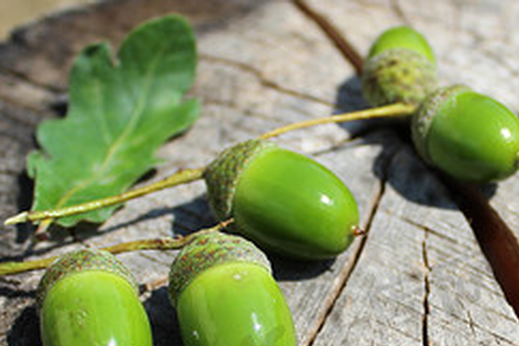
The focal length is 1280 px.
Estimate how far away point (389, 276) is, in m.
0.238
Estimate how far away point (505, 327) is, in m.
0.229
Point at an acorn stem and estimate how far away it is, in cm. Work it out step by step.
Pixel: (201, 171)
Edges: (5, 223), (411, 107)
Span in the image = √((411 − 5)² + (223 − 107)²) = 422 px
Actual span ≈ 7.8 cm
Depth = focal length × actual span / span in the image = 1280 × 7.8 / 422 = 23.7 cm
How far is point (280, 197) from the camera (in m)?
0.231
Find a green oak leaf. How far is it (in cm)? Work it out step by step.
Pixel: (116, 118)
Edges: (37, 210), (186, 20)
Span in the image = √((186 − 37)² + (210 − 20)²) = 241 px
Actual span ≈ 5.0 cm
Depth = focal length × actual span / span in the image = 1280 × 5.0 / 241 = 26.6 cm
